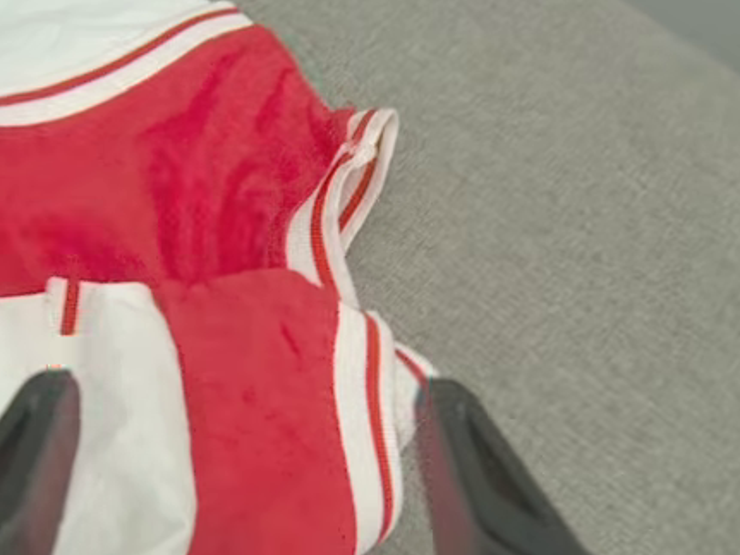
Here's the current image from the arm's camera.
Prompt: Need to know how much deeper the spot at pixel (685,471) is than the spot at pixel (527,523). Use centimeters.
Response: roughly 18 cm

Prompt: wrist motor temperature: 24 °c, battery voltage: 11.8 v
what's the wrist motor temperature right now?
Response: the wrist motor is at 24 °c.

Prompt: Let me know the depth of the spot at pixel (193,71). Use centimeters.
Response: roughly 27 cm

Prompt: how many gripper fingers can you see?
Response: two gripper fingers are visible.

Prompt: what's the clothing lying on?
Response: it's lying on a plain grey surface.

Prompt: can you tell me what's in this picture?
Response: a crumpled red and white piece of clothing with striped trim lies on a grey surface, with two dark gripper fingers poking in at the bottom.

